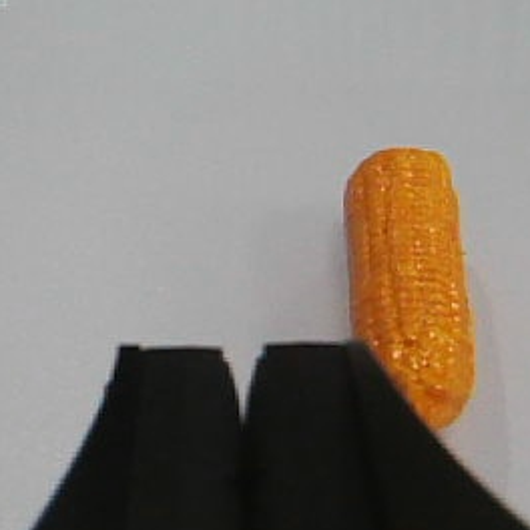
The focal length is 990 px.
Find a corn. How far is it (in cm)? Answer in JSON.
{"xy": [408, 278], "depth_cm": 33.1}
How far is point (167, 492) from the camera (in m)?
0.088
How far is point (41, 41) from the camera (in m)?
0.608
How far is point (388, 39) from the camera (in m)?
0.580
